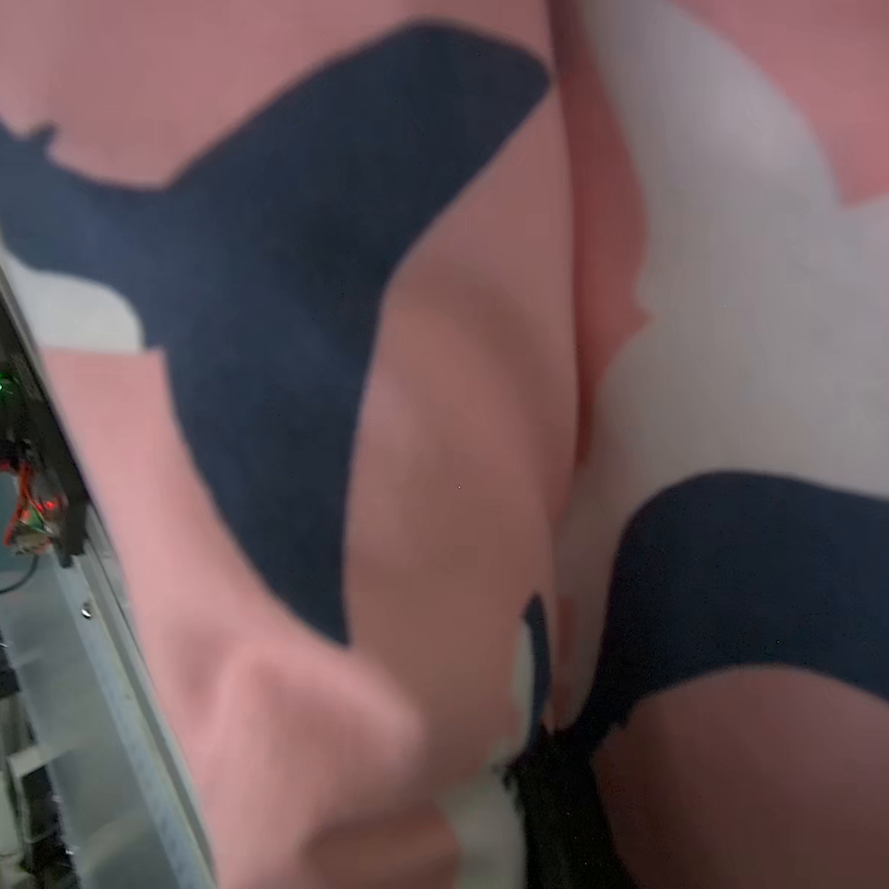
In which direction and by how much should the end effector translate sideways to align with the cloth at pixel (364, 285)?
The sideways correction needed to align the end effector with the cloth at pixel (364, 285) is 8 mm left.
Which one, up or down in the camera frame, makes the tool point straight at the cloth at pixel (364, 285)?
Per the wrist feed, pointing the jaws at the cloth at pixel (364, 285) needs a move up.
What's the z-distance of the cloth at pixel (364, 285) from the camera?
The cloth at pixel (364, 285) appears at a camera distance of 54 mm.
